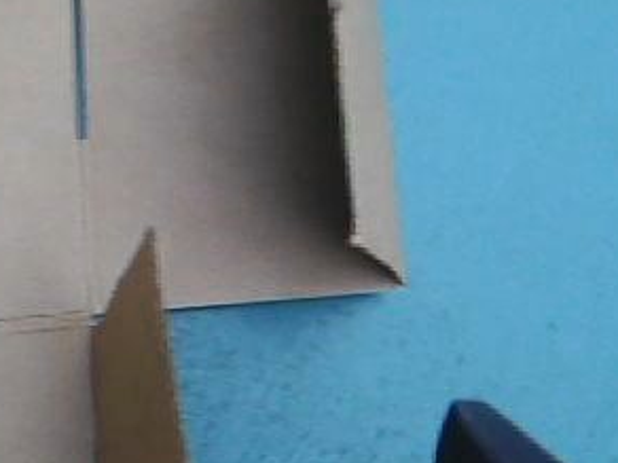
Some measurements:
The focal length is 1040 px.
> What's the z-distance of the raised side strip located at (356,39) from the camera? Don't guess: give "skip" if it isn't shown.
339 mm
